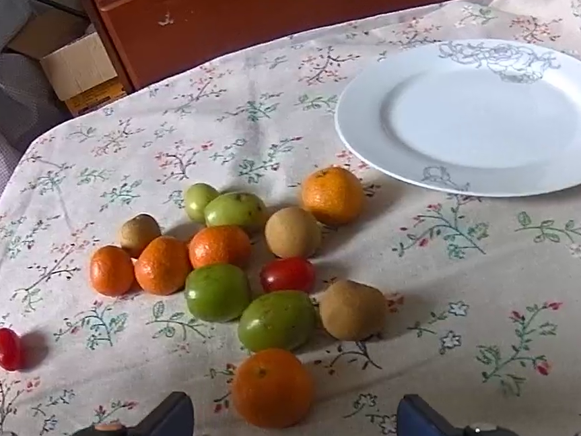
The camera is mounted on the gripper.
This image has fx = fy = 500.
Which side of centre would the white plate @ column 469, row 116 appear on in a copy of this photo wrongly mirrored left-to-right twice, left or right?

Right.

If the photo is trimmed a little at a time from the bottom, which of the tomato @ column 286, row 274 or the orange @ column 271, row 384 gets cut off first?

The orange.

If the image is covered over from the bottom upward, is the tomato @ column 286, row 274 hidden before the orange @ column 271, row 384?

No.

